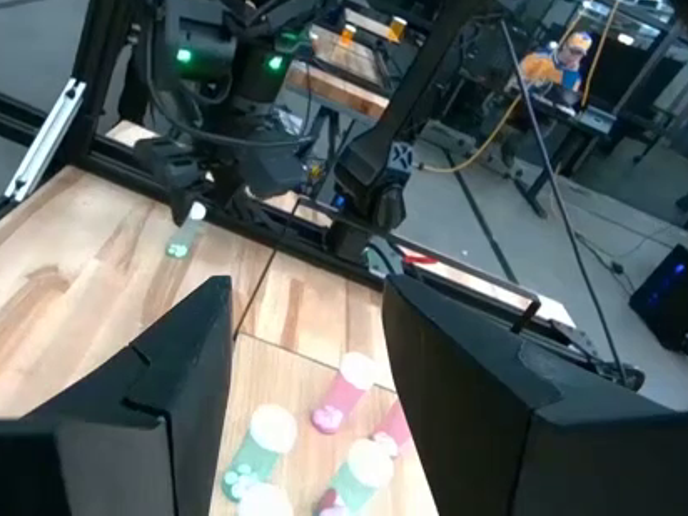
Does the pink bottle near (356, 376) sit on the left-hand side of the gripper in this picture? no
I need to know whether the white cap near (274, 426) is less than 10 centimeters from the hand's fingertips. no
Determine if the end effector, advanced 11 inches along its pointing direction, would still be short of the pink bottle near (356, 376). no
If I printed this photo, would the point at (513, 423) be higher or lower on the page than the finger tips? lower
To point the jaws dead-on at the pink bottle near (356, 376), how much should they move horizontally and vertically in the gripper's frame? right: 5.0 centimeters, then down: 18.3 centimeters
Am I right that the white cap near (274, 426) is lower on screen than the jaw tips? yes
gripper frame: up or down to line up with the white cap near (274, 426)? down
